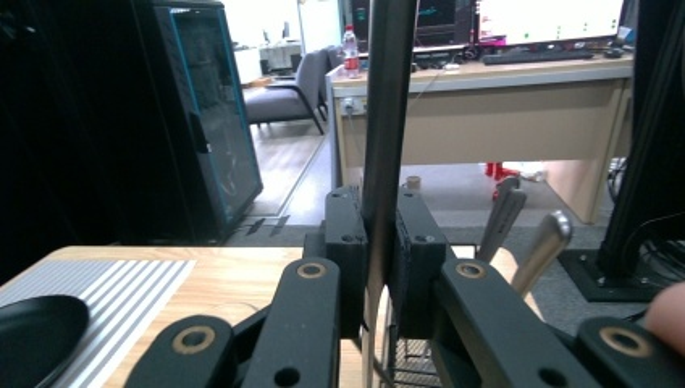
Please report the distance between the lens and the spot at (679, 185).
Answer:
1.1 m
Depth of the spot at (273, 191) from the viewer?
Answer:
2.4 m
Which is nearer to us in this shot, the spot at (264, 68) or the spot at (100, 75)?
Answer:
the spot at (100, 75)
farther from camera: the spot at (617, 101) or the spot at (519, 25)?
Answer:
the spot at (519, 25)
